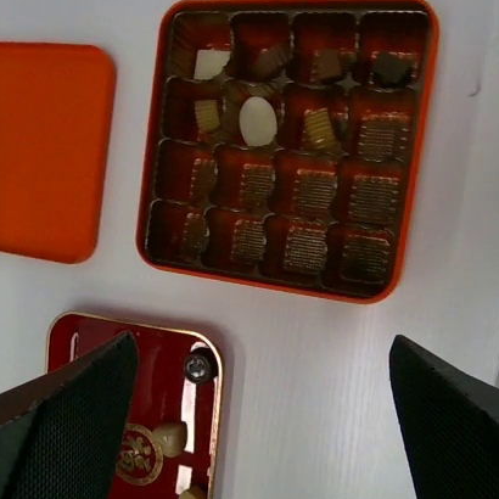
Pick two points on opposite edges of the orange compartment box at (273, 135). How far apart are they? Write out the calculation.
Physical span ≈ 18.1 cm
Endpoints: (150, 120), (420, 154)
Apparent span = √((420 - 150)² + (154 - 120)²) = 272 px
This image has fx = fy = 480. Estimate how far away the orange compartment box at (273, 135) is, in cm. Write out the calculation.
Depth = focal length × physical span / apparent span = 480 × 18.1 / 272 = 31.9 cm
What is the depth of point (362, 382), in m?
0.348
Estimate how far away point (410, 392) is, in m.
0.129
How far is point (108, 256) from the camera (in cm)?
40.7
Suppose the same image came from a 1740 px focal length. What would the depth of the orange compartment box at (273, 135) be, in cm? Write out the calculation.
Depth = focal length × physical span / apparent span = 1740 × 18.1 / 272 = 115.8 cm
